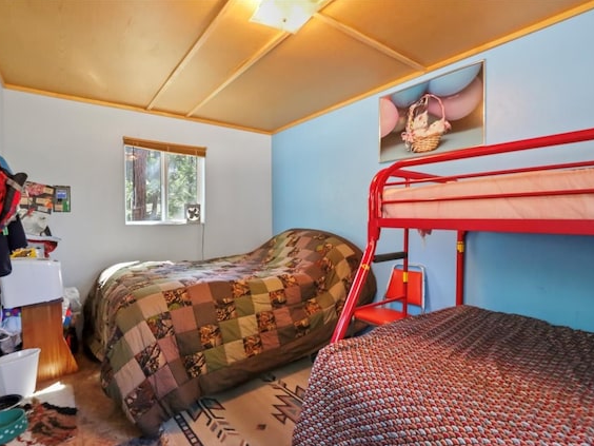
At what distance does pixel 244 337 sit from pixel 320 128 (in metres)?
2.18

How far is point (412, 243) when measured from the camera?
2.31 metres

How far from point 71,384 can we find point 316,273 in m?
1.87

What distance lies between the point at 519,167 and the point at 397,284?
1.13 metres

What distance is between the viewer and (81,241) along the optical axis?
2.73 m

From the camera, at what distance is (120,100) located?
279cm

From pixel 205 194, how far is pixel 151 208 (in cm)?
58

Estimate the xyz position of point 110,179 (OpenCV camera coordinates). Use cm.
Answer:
(-177, -41, 289)

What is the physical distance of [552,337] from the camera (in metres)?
1.31

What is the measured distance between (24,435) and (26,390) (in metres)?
0.43

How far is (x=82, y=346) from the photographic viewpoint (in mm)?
2621

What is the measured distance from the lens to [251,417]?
1739 millimetres

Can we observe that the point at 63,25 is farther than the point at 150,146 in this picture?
No

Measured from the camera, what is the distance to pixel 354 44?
6.29ft

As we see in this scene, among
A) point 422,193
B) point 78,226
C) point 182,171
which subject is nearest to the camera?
point 422,193

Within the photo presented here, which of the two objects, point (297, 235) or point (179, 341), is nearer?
point (179, 341)

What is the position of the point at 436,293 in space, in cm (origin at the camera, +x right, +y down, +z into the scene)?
(99, 50, 217)

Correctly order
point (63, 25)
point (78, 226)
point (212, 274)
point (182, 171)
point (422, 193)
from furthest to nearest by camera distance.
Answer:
1. point (182, 171)
2. point (78, 226)
3. point (212, 274)
4. point (63, 25)
5. point (422, 193)

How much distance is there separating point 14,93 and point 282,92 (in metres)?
2.17

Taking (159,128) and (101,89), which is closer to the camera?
(101,89)

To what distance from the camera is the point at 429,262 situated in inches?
87.0

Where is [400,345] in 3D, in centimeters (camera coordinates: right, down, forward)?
(40, 47, 117)

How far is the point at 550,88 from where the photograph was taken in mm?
1702
